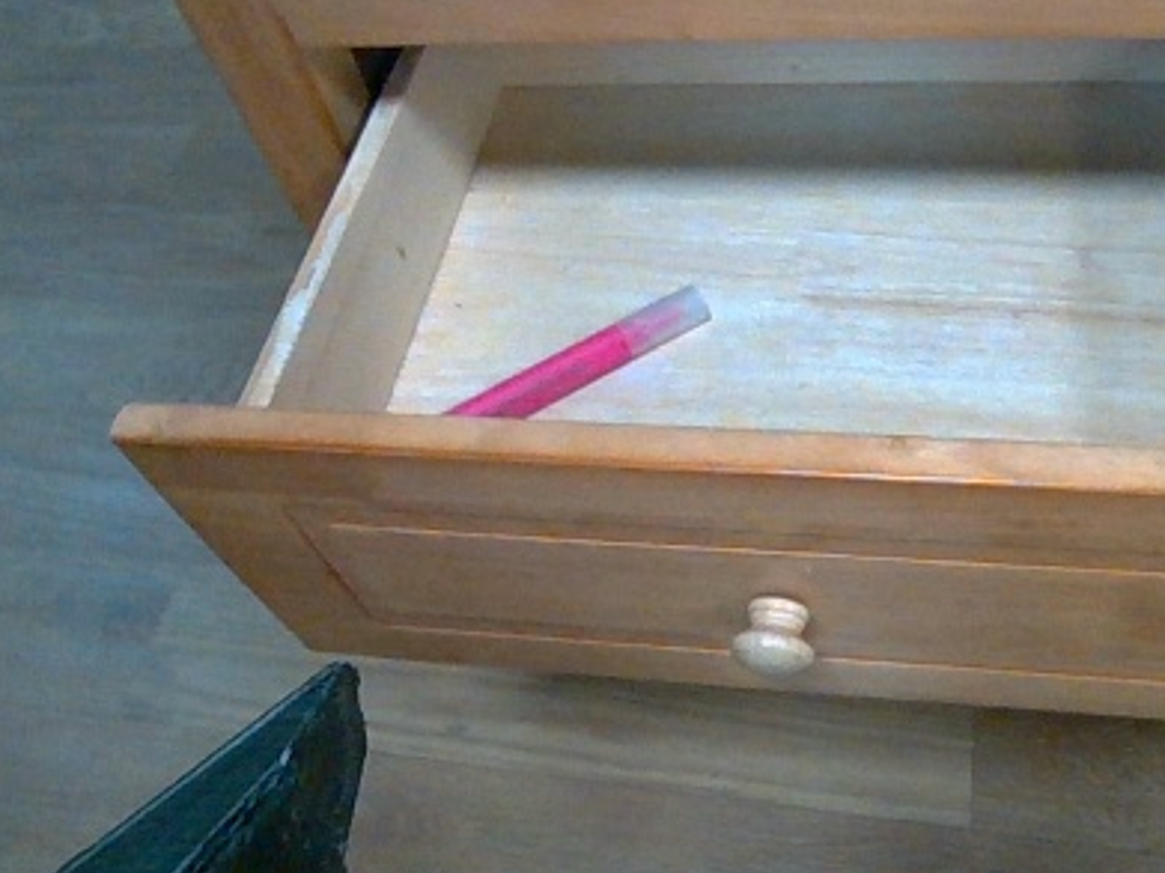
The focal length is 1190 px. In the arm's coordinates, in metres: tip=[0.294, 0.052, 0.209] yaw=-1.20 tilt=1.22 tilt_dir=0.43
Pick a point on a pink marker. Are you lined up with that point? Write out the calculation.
Pink marker: pixel (570, 359)
Spot straight below the gripper: below the image
Offset right in the image ≈ -0.101 m
Offset up in the image ≈ 0.257 m
Image right, in the arm's axes = (cos(yaw), sin(yaw)) = (cos(-1.20), sin(-1.20)) = (0.362, -0.932)
Image up, in the arm's axes = (-sin(yaw), cos(yaw)) = (0.932, 0.362)
Move = offset right × image right + offset up × image up = -0.101 × (0.362, -0.932) + 0.257 × (0.932, 0.362) = (0.203, 0.187) m
Target = tip + move = (0.294, 0.052) + (0.203, 0.187) = (0.497, 0.239) m
Length of the move = √(0.203² + 0.187²) = 0.276 m
Lined up (within 0.02 m)? 0.276 ≥ 0.02, so no
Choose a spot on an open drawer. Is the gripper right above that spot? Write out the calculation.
Open drawer: pixel (820, 564)
Spot straight below the gripper: below the image
Offset right in the image ≈ -0.009 m
Offset up in the image ≈ 0.134 m
Image right, in the arm's axes = (cos(yaw), sin(yaw)) = (cos(-1.20), sin(-1.20)) = (0.362, -0.932)
Image up, in the arm's axes = (-sin(yaw), cos(yaw)) = (0.932, 0.362)
Move = offset right × image right + offset up × image up = -0.009 × (0.362, -0.932) + 0.134 × (0.932, 0.362) = (0.122, 0.057) m
Target = tip + move = (0.294, 0.052) + (0.122, 0.057) = (0.416, 0.109) m
Length of the move = √(0.122² + 0.057²) = 0.135 m
Lined up (within 0.02 m)? 0.135 ≥ 0.02, so no
